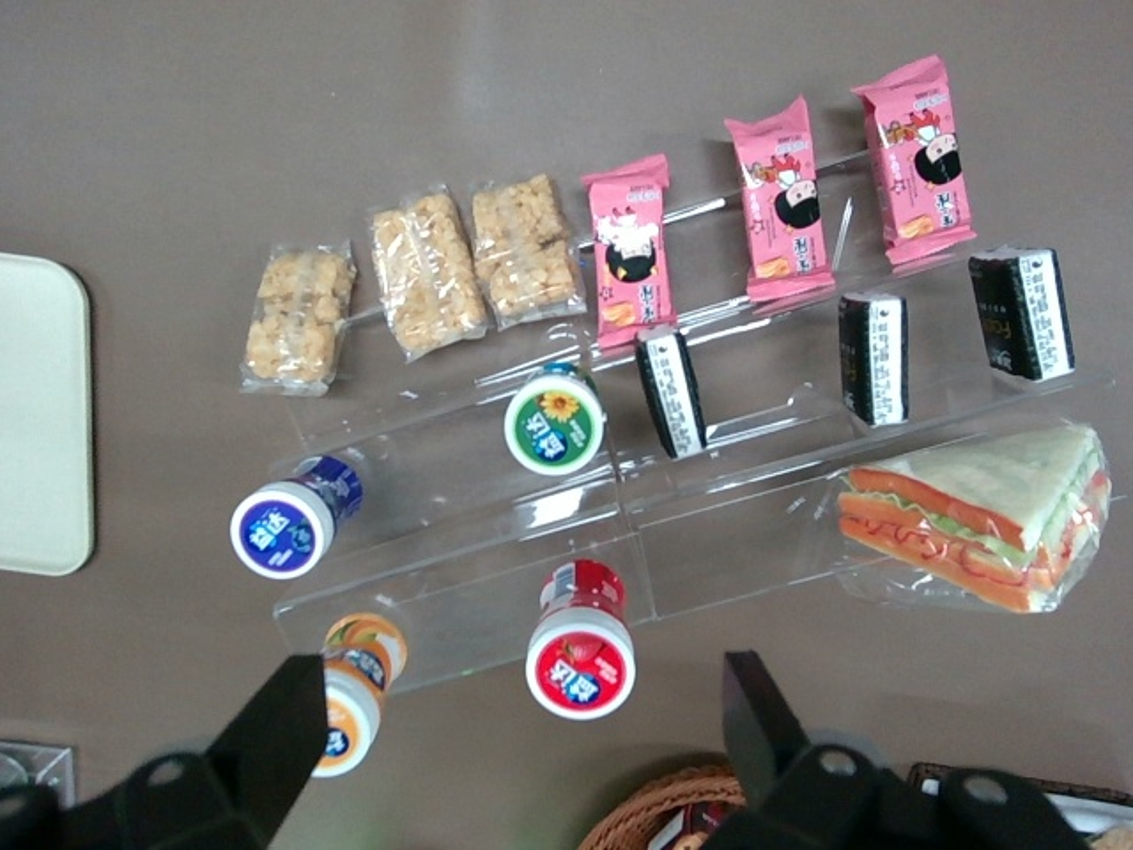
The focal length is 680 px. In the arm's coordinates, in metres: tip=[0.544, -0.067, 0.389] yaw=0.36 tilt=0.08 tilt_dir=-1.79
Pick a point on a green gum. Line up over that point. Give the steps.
Green gum: at (554, 425)
Spot straight below the gripper: (577, 441)
Gap right in the image ≈ -0.012 m
Gap up in the image ≈ 0.009 m
Image right, in the arm's axes = (cos(yaw), sin(yaw)) = (cos(0.36), sin(0.36)) = (0.936, 0.352)
Image up, in the arm's axes = (-sin(yaw), cos(yaw)) = (-0.352, 0.936)
Move = gap right × image right + gap up × image up = -0.012 × (0.936, 0.352) + 0.009 × (-0.352, 0.936) = (-0.014, 0.004) m
Target = tip + move = (0.544, -0.067) + (-0.014, 0.004) = (0.530, -0.063) m
Distance to move = √((-0.014)² + 0.004²) = 0.015 m
Already lined up (within 0.02 m)? 0.015 < 0.02, so yes
